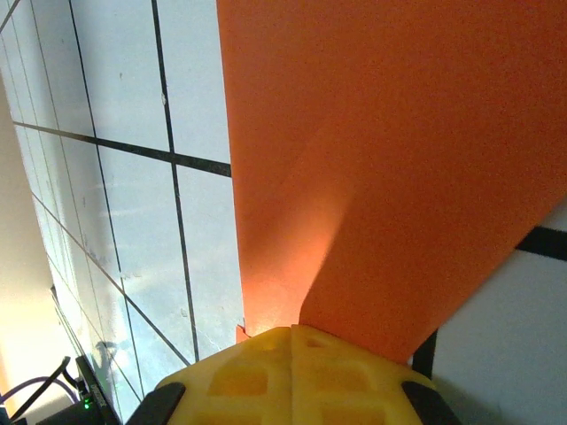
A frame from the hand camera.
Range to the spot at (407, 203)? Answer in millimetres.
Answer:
60 millimetres.
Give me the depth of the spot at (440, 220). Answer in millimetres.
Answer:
56 millimetres.
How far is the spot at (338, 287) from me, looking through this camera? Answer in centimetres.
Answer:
7.6 centimetres.
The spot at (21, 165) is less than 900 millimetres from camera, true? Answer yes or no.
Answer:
Yes.
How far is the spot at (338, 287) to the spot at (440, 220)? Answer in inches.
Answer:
1.1 inches.
